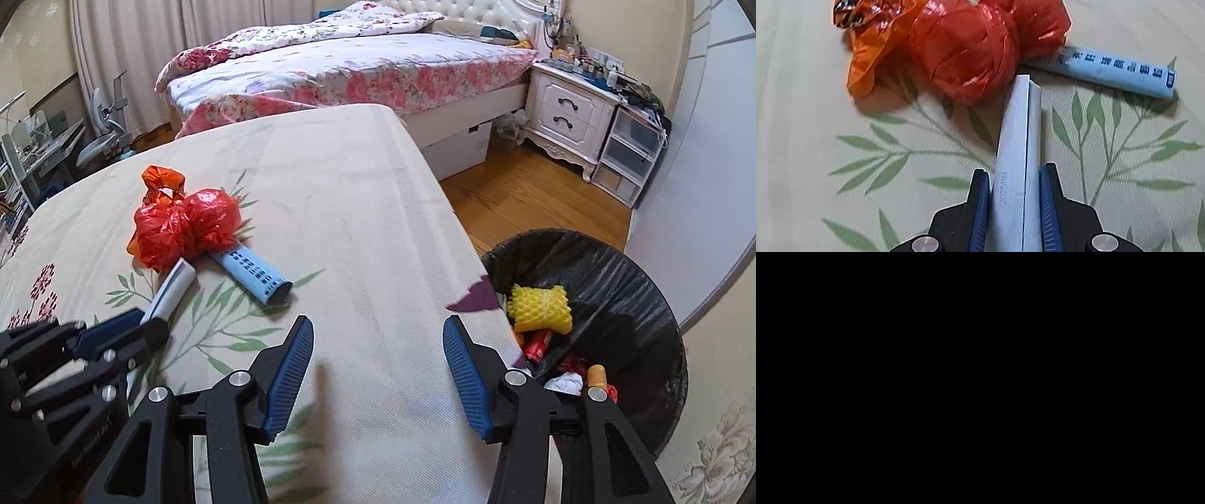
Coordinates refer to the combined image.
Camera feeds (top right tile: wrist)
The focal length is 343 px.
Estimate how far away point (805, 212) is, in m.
0.117
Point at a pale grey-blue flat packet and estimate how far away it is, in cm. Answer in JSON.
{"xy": [1019, 156], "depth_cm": 12.1}
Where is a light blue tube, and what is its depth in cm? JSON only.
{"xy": [1115, 72], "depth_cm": 15.4}
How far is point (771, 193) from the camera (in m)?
0.120
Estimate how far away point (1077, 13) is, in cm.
19.7
